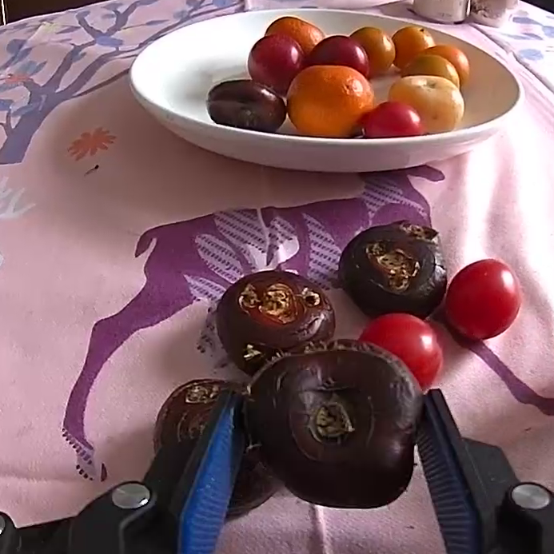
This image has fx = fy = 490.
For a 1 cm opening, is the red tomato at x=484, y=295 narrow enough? Nope.
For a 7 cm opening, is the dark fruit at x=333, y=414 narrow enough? Yep.
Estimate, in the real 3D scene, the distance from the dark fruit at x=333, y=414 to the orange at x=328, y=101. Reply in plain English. Roughly 18.0 cm.
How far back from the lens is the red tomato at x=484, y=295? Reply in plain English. I'd say 17.3 cm.
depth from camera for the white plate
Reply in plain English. About 30.7 cm from the camera.
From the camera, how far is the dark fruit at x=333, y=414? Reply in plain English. Its depth is about 10.9 cm.
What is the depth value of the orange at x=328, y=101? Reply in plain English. 24.0 cm.
